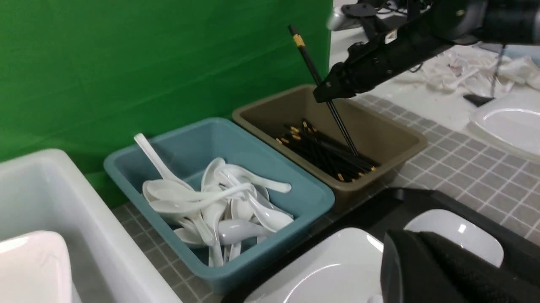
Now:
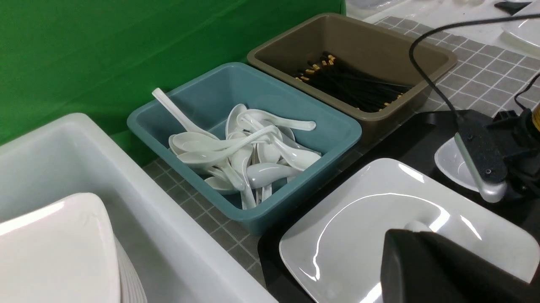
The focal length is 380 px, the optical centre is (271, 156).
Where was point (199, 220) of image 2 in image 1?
[163, 273]
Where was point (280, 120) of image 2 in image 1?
[256, 179]
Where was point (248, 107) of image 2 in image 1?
[227, 161]
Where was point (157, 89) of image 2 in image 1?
[140, 134]
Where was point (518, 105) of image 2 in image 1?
[480, 191]
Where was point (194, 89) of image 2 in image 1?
[176, 138]
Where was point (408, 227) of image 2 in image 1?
[371, 300]
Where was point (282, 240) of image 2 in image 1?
[246, 301]
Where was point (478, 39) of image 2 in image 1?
[447, 125]
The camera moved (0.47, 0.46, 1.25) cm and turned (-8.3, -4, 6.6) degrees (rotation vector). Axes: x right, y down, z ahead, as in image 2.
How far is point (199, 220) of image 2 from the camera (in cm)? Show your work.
Match in image 1: (163, 273)
Lens distortion: small
Corrected for the turn = (163, 273) rotated by (8.3, 4, -6.6) degrees = (205, 223)
Shift in x = 205 - 199 = 6 px, too small to triangulate
Depth by eye ≈ 55.0 cm
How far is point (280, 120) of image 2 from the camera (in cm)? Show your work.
Match in image 1: (256, 179)
Lens distortion: small
Corrected for the turn = (256, 179) rotated by (8.3, 4, -6.6) degrees = (282, 124)
Shift in y = 124 - 120 = 4 px, too small to triangulate
Depth by eye ≈ 62.0 cm
